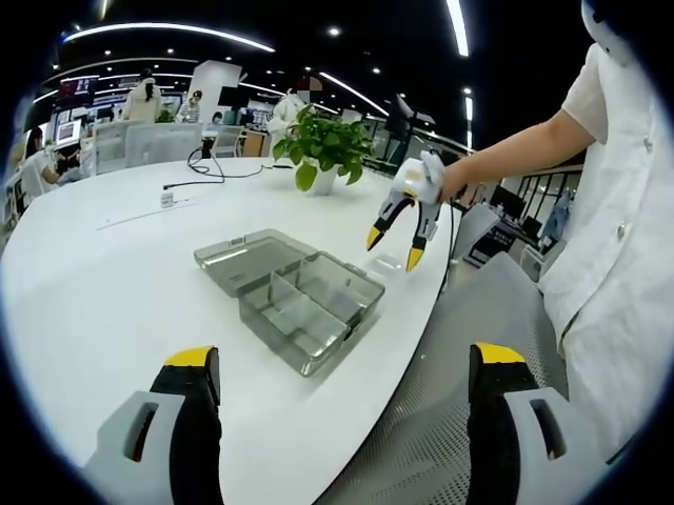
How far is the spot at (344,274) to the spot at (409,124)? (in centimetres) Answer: 226 centimetres
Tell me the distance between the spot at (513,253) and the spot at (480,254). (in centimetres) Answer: 50 centimetres
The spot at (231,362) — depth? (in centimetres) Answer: 19 centimetres
